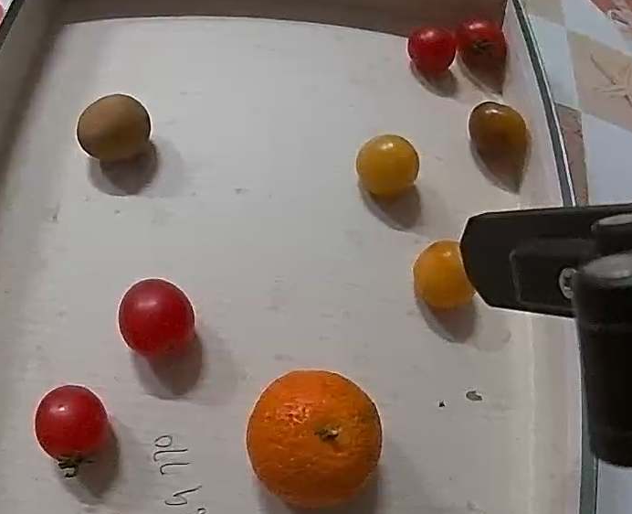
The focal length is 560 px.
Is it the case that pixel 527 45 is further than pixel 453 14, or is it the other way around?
pixel 453 14

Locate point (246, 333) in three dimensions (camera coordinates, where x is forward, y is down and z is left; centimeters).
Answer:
(17.4, 2.4, 2.2)

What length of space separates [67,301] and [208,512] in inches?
3.24

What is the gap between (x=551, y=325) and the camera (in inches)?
7.12

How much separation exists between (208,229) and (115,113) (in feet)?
0.17

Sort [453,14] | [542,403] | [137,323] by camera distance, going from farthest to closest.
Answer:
1. [453,14]
2. [542,403]
3. [137,323]

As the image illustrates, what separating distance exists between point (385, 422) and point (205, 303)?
0.07 metres

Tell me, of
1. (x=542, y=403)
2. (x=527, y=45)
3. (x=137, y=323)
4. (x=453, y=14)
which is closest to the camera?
(x=137, y=323)

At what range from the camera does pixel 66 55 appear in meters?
0.22

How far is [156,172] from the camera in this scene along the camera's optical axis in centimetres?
19.6

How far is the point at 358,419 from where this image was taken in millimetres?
139

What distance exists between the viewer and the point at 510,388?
7.11 inches

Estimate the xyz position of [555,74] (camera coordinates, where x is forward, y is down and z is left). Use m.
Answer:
(0.252, -0.093, -0.119)

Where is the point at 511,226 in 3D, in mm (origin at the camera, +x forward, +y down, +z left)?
(102, -7, -37)

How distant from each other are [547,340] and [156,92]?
172 millimetres

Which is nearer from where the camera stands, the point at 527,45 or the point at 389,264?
the point at 389,264

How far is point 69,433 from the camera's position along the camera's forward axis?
13.6 centimetres

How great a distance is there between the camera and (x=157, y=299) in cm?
15.4

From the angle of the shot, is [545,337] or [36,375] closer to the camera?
[36,375]

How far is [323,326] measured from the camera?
179mm

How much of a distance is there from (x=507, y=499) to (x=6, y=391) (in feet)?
0.55

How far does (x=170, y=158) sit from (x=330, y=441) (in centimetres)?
11.8

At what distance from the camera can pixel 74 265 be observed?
177 mm
